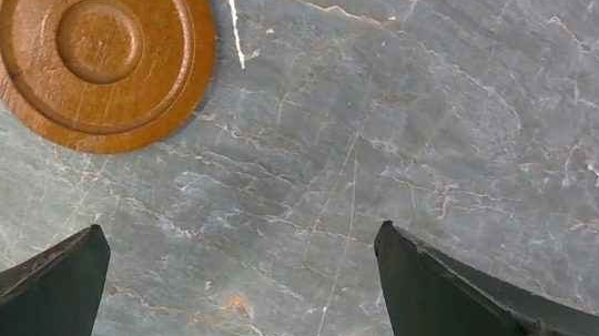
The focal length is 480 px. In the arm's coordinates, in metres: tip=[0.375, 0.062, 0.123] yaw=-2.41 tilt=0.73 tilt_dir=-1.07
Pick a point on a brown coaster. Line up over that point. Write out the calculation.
Brown coaster: pixel (97, 33)
Going straight down, the gripper lands at: (201, 176)
Gap right in the picture ≈ -0.050 m
Gap up in the picture ≈ 0.073 m
Picture right, in the arm's axes = (cos(yaw), sin(yaw)) = (cos(-2.41), sin(-2.41)) = (-0.744, -0.668)
Picture up, in the arm's axes = (-sin(yaw), cos(yaw)) = (0.668, -0.744)
Move = gap right · picture right + gap up · picture up = -0.050 · (-0.744, -0.668) + 0.073 · (0.668, -0.744) = (0.086, -0.021) m
Target = tip + move = (0.375, 0.062) + (0.086, -0.021) = (0.461, 0.041) m
Distance to move = √(0.086² + (-0.021)²) = 0.089 m
Lined up to begin with (within 0.02 m)? 0.089 ≥ 0.02, so no
